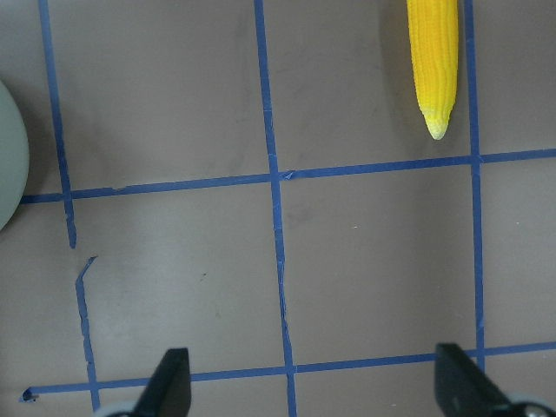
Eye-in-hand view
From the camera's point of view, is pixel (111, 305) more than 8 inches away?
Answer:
yes
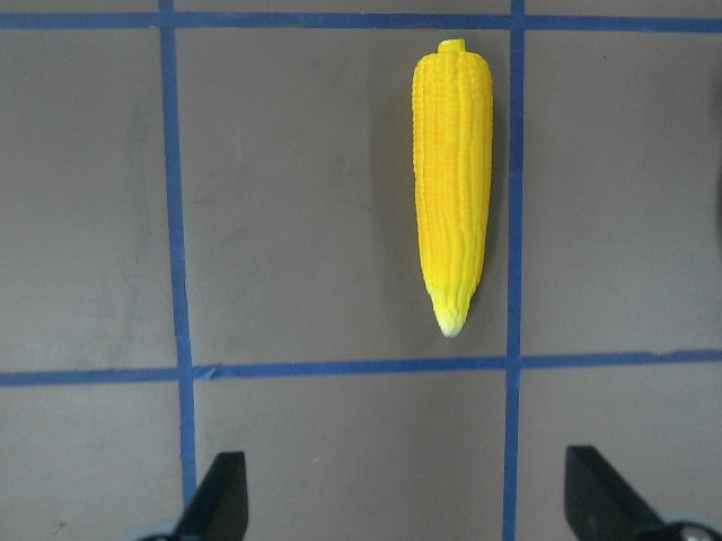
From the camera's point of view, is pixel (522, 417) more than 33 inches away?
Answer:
no
